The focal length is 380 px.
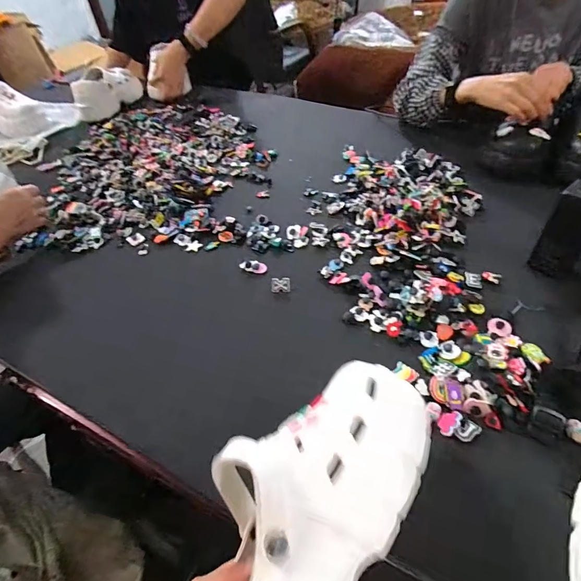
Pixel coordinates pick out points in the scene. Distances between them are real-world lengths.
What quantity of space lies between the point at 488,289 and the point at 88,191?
0.797m

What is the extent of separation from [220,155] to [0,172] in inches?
17.23

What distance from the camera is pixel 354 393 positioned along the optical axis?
0.301 meters

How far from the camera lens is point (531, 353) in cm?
46.5

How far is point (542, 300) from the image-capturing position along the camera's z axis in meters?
0.522

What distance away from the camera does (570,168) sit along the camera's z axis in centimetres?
68.1

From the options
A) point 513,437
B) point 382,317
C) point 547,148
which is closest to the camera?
point 513,437

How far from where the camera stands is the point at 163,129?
1.000 metres

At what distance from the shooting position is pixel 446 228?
64.0 cm

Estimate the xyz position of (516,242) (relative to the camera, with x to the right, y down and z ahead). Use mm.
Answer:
(367, -79, 618)

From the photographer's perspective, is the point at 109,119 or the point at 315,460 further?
the point at 109,119

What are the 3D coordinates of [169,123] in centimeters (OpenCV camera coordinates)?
(-32.6, -45.0, 102.5)

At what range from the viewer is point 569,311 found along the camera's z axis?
1.638 ft

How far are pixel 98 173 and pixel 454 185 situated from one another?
75.9 cm

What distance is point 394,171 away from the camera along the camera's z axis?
0.755 meters

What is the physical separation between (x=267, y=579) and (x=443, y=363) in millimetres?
309

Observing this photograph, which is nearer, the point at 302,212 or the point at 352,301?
the point at 352,301

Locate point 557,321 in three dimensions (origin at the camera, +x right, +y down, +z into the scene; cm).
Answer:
(34.9, 4.0, 49.5)

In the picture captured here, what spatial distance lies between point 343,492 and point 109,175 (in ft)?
2.681

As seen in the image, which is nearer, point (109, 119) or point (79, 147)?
point (79, 147)

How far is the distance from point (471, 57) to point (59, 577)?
4.208ft

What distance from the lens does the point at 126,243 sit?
68.6 cm

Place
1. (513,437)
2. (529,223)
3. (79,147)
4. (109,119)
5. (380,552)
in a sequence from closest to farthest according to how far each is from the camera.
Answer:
(380,552)
(513,437)
(529,223)
(79,147)
(109,119)
